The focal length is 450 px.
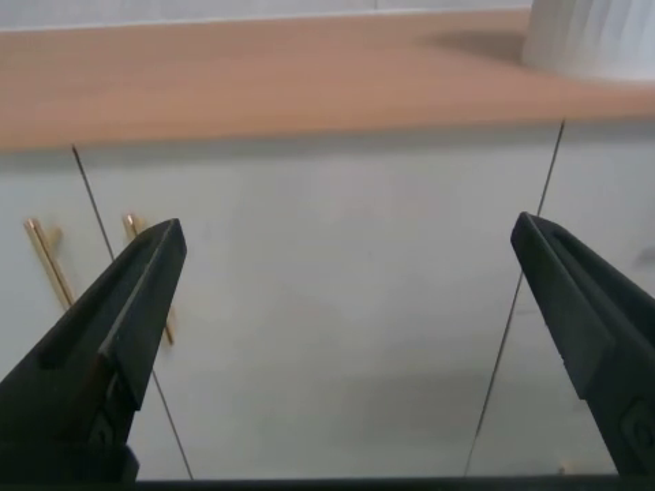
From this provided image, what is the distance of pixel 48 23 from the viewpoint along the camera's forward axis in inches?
31.45

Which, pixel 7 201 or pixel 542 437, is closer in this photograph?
pixel 7 201

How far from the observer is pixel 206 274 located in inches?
16.40

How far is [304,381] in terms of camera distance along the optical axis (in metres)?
0.524

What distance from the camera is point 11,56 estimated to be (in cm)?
56.7

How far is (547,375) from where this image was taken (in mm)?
548

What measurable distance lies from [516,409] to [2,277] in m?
0.615

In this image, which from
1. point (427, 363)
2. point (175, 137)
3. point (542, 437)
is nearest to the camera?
point (175, 137)

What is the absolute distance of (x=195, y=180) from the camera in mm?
357

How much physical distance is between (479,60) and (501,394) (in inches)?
15.78

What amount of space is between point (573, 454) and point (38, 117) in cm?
80.7

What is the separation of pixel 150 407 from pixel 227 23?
2.053 feet

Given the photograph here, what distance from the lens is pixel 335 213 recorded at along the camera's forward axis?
1.269 feet

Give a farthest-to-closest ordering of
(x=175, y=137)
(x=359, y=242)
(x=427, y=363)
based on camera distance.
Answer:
(x=427, y=363), (x=359, y=242), (x=175, y=137)

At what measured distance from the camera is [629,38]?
1.145ft

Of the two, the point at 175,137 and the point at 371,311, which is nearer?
the point at 175,137

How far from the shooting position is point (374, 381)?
53.3 cm

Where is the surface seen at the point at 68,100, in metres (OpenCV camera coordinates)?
(-0.217, -0.122, 0.367)

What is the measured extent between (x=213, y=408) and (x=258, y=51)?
0.440 meters

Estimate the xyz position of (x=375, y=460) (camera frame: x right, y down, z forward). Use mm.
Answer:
(72, 316, 647)

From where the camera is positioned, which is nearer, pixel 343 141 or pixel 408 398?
pixel 343 141

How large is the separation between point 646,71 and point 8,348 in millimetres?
655

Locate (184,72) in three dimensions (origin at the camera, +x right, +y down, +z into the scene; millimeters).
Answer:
(-141, -171, 438)
